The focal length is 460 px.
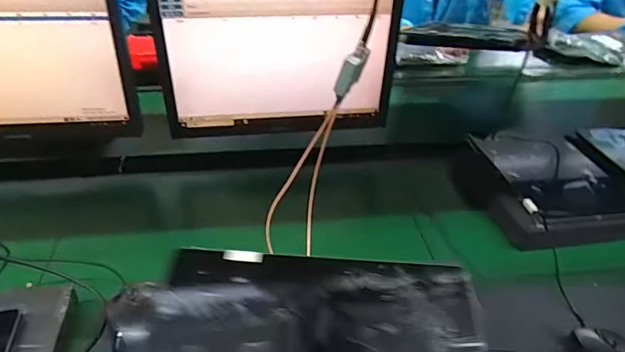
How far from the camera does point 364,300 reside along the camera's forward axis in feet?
2.437

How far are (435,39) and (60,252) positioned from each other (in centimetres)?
81.3

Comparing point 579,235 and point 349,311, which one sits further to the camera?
point 349,311

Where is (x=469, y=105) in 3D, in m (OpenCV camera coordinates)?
(0.438, -0.196, 1.290)

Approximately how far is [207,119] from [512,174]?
503 millimetres

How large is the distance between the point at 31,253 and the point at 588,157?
867 millimetres

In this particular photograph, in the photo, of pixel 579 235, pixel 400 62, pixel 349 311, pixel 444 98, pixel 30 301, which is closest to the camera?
pixel 30 301

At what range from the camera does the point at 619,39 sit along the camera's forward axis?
125.9cm

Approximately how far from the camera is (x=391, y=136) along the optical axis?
4.186ft

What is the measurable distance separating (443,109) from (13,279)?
108.9 centimetres

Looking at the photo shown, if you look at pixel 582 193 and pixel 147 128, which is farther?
pixel 147 128

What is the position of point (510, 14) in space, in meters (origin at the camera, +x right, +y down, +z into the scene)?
(0.526, -0.427, 1.229)

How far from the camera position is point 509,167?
0.763 m

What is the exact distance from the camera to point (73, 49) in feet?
2.817

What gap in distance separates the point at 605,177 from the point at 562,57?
2.046 ft

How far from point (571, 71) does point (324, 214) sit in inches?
30.99

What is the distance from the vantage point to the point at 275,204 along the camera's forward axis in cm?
52.0

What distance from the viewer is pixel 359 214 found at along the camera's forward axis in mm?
838

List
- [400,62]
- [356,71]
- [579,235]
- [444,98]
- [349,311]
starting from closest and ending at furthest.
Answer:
[356,71]
[579,235]
[349,311]
[400,62]
[444,98]

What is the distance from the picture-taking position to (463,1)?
1326mm

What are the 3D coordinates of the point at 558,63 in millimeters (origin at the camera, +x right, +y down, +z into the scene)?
(652, -298, 1230)

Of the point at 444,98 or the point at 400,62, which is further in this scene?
the point at 444,98

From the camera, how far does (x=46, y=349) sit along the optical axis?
45.1 cm
